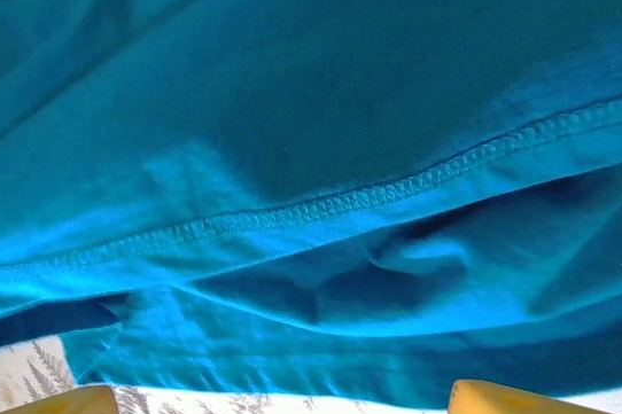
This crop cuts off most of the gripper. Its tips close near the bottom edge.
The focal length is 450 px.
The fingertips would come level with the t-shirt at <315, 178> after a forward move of 4.3 cm.
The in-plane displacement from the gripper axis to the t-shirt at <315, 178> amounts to 0.9 cm to the right and 3.6 cm up.
